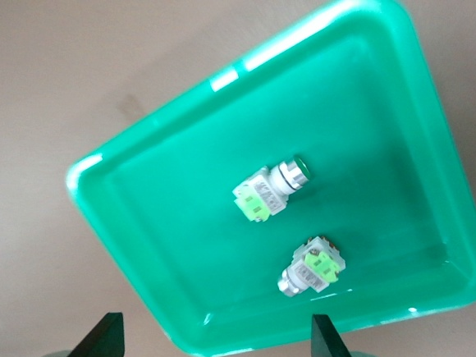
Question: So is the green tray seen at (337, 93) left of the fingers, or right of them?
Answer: Right, I think.

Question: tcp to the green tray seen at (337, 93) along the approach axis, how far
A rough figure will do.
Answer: Around 0.10 meters to go.

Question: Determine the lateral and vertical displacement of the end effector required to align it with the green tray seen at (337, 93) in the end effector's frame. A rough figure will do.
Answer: You'd move 0.09 meters right and 0.14 meters up.

